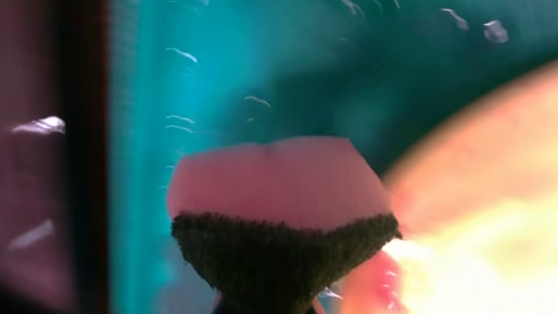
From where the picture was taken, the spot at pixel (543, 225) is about 114mm away.
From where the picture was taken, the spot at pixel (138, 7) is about 129mm away.
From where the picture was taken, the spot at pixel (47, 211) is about 192mm away.
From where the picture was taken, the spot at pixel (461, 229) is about 122mm away.
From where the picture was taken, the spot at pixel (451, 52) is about 107mm away.
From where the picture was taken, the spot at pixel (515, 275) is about 123mm away.
